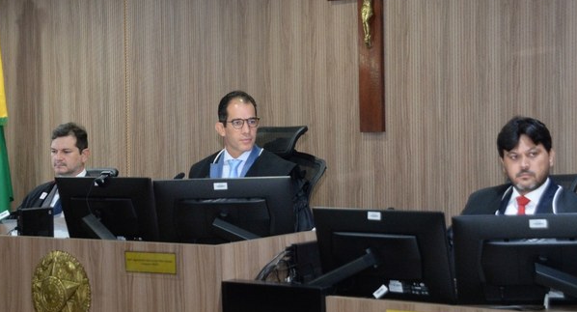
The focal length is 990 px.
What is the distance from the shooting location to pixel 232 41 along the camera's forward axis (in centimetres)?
641

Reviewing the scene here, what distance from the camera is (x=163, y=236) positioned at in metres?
3.82

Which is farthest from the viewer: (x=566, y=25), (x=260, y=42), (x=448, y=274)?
(x=260, y=42)

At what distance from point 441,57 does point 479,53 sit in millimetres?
222

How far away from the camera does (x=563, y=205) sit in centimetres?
382

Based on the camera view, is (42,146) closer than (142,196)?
No

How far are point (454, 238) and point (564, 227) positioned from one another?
32cm

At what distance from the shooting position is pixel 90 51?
23.0ft

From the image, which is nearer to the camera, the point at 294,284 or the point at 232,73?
the point at 294,284

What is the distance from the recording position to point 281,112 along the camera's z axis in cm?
623

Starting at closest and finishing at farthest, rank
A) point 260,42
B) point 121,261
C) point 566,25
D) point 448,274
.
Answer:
1. point 448,274
2. point 121,261
3. point 566,25
4. point 260,42

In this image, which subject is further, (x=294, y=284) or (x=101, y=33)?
(x=101, y=33)

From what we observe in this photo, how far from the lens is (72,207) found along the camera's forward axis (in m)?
4.06

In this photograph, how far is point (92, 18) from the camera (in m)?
6.99

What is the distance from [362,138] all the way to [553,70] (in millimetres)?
1200

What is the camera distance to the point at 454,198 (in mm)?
5643

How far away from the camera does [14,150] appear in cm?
741

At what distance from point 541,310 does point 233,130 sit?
2.41m

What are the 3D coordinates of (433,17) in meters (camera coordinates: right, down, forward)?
(0.83, -0.78, 5.66)

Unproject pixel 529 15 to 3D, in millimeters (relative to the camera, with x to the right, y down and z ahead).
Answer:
(1298, -755, 5383)

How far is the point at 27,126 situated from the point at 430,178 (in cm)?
323

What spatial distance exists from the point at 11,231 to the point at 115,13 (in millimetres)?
2868

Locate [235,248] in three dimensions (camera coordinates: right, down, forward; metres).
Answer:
(-0.18, 0.32, 3.39)
